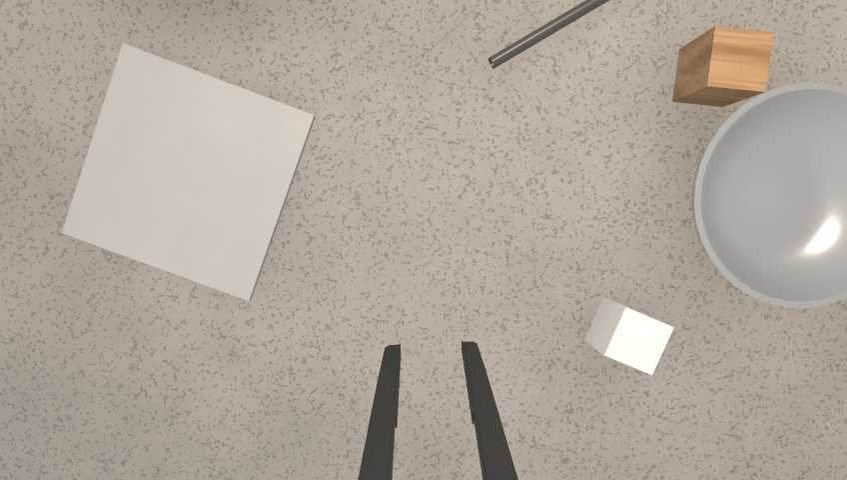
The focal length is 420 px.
Aligning the fingers with the cube located at (723, 66), as seen in the wrist camera, takes a vertical move of 4.1 inches up.
Aligning the claw with the tile located at (187, 173) in the end effector's frame takes 4.7 inches left and 2.1 inches up.
In the photo, the bowl located at (778, 196) is found to the right of the gripper.
The distance from the camera to pixel (36, 260) is 8.4 inches.
I need to move sideways to line up with the cube located at (723, 66), and the move is 5.1 inches right.
The cube located at (628, 336) lies ahead of the gripper tips, along the gripper axis, by 0.8 inches.
